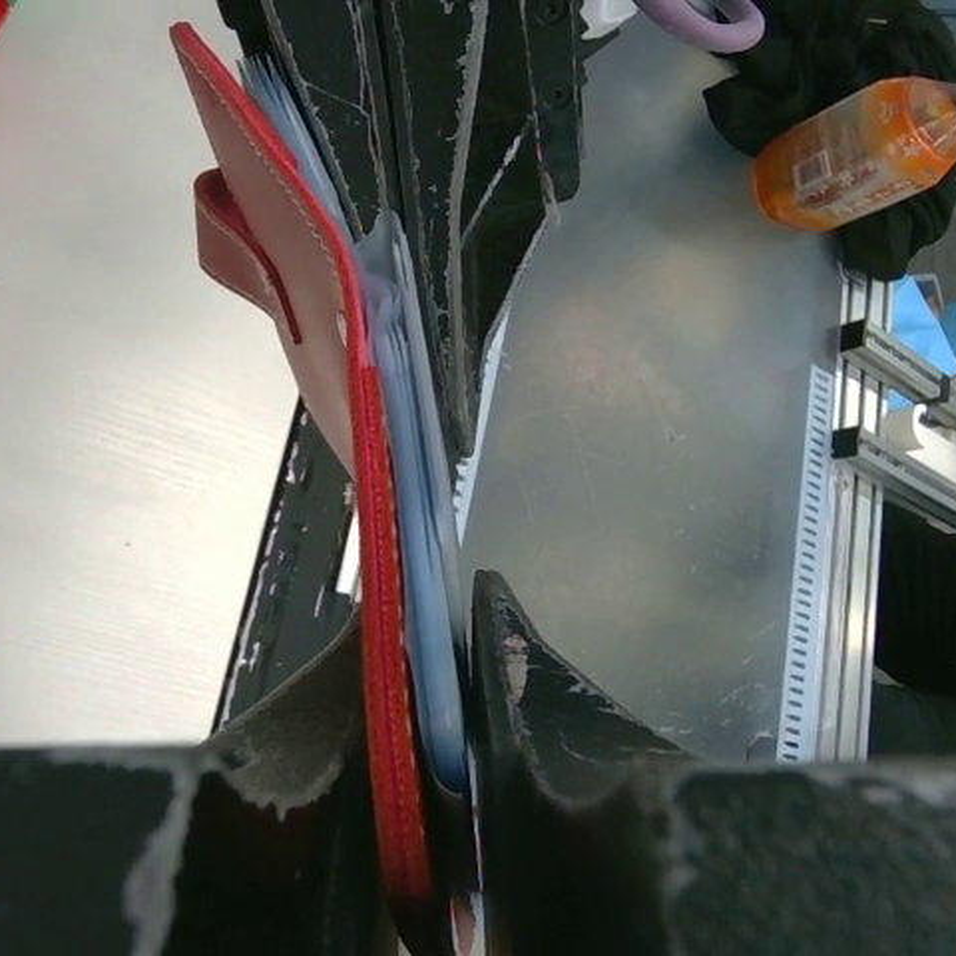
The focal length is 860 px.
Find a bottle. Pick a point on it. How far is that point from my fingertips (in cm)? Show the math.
Where the fingertips would meet: at (440, 588), depth ≈ 14.9 cm
Bottle: at (875, 148), depth ≈ 69.2 cm
Ahead = object depth − fingertip depth = 69.2 − 14.9 = 54.3 cm
Right of the fingertips ≈ 34.5 cm
Down from the fingertips ≈ -28.7 cm
Straight-line distance = √(ahead² + right² + down²) = √(54.3² + 34.5² + (-28.7)²) = 70.4 cm
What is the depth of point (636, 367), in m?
0.677
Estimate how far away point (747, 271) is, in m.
0.772
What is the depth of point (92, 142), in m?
0.472
